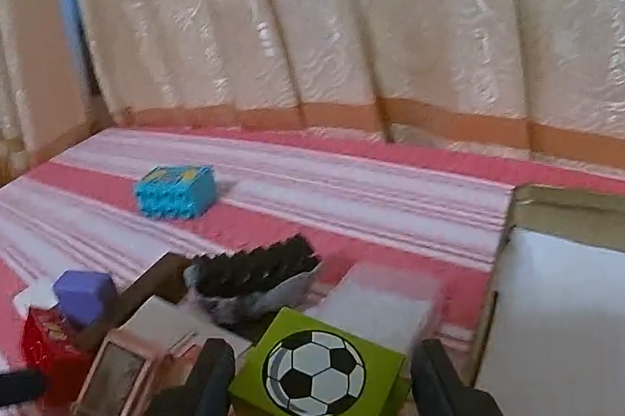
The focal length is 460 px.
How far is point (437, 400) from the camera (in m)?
0.091
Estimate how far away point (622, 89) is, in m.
0.311
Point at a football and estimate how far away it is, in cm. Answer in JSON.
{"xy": [313, 375], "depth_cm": 10.3}
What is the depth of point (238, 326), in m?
0.238
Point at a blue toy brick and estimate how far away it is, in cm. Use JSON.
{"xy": [86, 295], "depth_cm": 24.1}
